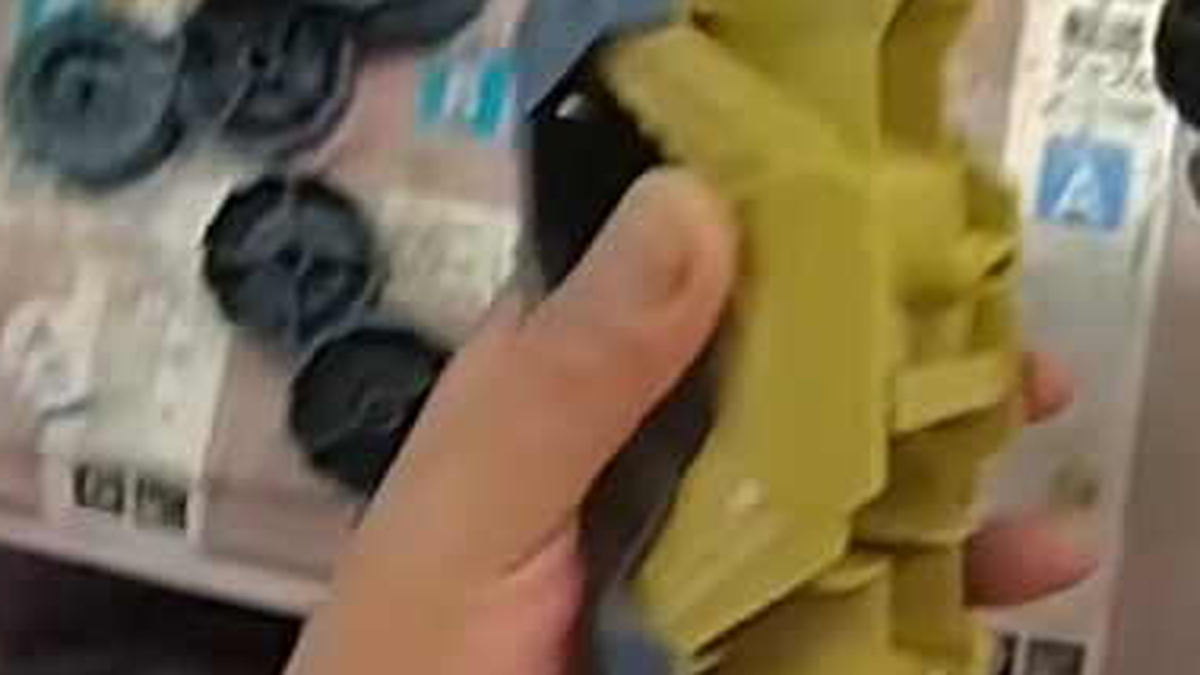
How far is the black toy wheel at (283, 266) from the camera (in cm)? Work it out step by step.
Edge pixels: (241, 186), (339, 332)
Physical size ≈ 3.8 cm
Size in pixels = √((339 - 241)² + (332 - 186)²) = 176 px
Focal length ≈ 1780 px
Depth = focal length × physical size / size in pixels = 1780 × 3.8 / 176 = 38.4 cm
